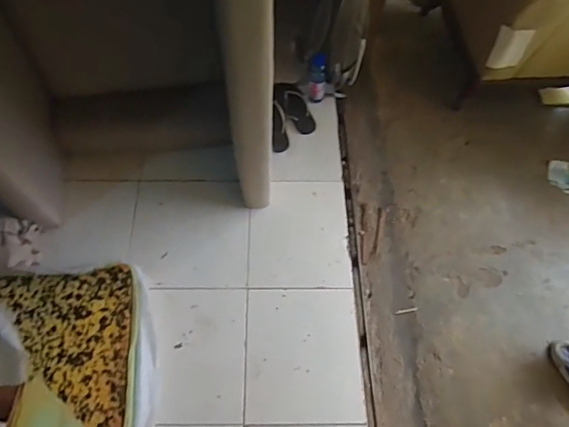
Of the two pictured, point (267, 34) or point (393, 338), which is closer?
point (267, 34)

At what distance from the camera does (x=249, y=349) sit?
138.6 centimetres

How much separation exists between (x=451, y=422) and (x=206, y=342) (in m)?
0.757

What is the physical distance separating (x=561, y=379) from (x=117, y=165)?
1.642 meters

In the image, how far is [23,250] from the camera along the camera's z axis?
137.7 cm

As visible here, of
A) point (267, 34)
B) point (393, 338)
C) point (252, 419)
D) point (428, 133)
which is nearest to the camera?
point (267, 34)

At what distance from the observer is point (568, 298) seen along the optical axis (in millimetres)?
1470

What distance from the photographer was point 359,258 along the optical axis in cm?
152.4

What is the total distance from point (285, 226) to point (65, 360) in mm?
754

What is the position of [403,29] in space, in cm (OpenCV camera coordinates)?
(53.7, -83.0, 207.2)

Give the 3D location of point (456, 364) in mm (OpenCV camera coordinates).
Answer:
(527, 462, 1408)

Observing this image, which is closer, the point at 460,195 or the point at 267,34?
the point at 267,34

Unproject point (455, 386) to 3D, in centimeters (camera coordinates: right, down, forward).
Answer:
(51.2, 51.8, 137.8)

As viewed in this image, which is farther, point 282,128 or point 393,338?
point 282,128

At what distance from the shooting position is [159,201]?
154.8cm

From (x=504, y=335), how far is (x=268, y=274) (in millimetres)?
772

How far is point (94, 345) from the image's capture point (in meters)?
1.224

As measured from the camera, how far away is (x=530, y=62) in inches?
59.49

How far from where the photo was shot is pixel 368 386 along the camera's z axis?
136.2 centimetres

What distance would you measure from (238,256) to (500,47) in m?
1.073

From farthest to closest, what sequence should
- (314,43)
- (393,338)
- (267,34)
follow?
(314,43) > (393,338) > (267,34)

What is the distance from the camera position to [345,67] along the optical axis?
1.595 meters

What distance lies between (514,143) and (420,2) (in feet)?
2.416
